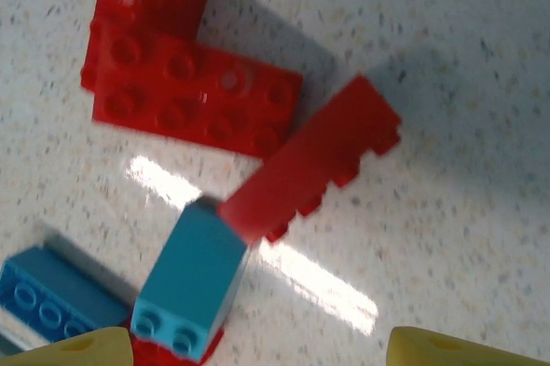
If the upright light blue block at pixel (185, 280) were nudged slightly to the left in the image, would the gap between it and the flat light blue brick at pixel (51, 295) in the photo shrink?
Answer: yes
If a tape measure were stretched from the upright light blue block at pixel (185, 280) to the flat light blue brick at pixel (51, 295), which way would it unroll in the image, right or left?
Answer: left
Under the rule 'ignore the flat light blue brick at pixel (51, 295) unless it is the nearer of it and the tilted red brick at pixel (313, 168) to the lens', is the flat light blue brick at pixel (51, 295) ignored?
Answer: yes
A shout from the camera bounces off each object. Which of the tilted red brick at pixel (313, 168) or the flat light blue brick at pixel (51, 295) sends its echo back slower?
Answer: the flat light blue brick
